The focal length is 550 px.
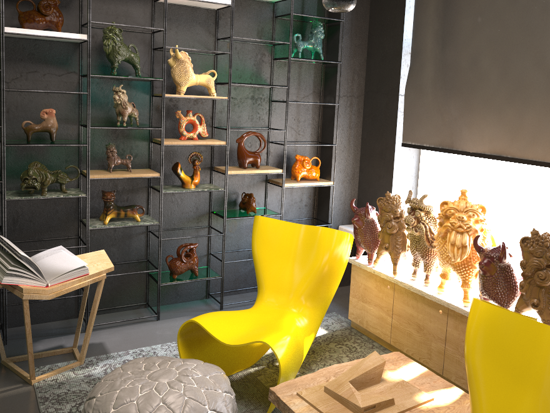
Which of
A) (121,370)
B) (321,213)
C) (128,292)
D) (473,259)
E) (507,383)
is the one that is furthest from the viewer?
(321,213)

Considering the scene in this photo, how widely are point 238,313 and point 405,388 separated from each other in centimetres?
104

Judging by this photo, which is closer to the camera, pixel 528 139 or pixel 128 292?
pixel 528 139

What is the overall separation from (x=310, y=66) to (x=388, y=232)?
1.74 metres

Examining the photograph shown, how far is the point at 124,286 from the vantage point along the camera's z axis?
13.7ft

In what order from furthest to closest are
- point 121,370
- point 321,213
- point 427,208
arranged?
point 321,213, point 427,208, point 121,370

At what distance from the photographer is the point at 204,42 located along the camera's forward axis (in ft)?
13.4

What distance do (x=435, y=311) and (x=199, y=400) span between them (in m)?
1.58

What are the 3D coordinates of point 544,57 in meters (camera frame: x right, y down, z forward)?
(1.61, -0.89, 3.25)

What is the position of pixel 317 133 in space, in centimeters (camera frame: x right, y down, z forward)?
(37, -63, 477)

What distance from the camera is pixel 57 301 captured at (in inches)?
156

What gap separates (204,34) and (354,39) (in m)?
1.30

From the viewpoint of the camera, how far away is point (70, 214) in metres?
3.87

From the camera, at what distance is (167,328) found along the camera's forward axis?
12.9ft

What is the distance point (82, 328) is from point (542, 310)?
9.48 feet

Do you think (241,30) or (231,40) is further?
(241,30)

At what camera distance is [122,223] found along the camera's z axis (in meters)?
3.85

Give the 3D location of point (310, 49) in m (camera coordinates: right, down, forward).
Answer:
(0.29, -1.27, 4.41)

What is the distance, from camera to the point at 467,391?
126 inches

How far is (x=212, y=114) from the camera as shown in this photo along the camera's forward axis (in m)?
4.25

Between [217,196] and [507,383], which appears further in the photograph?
[217,196]

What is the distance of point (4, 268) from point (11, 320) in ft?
3.41

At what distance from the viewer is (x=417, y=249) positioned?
3.43 meters
